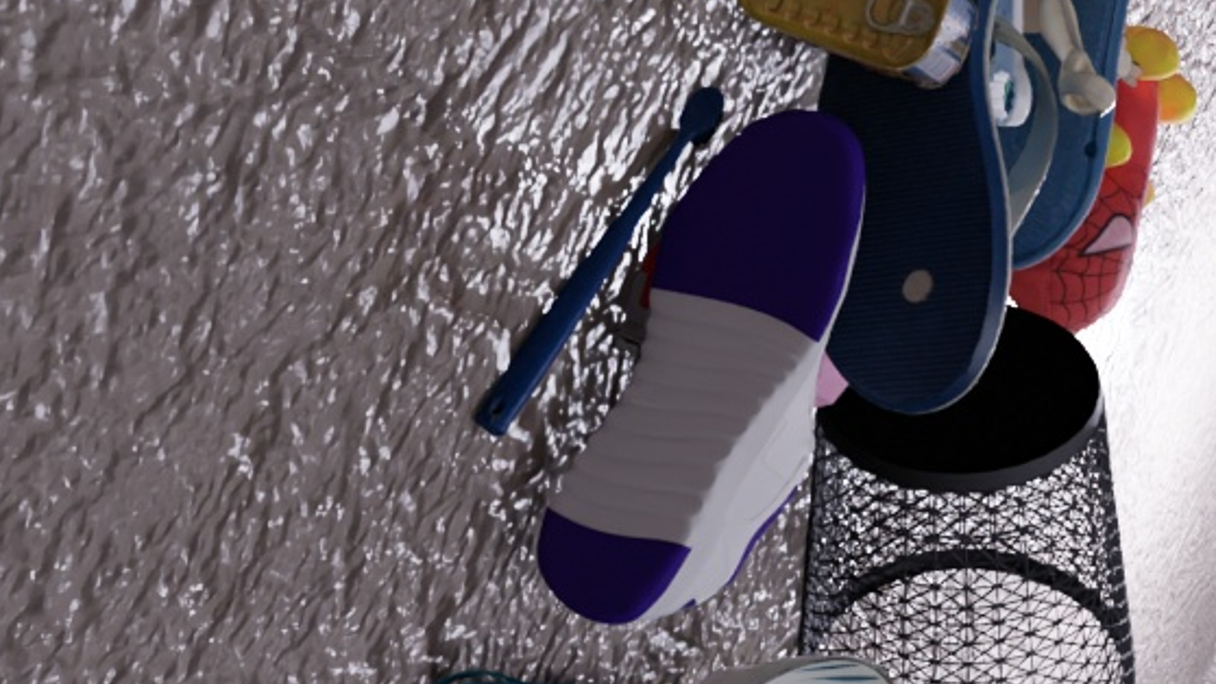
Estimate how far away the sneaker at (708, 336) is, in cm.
91.2
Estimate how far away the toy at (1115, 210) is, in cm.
136.8
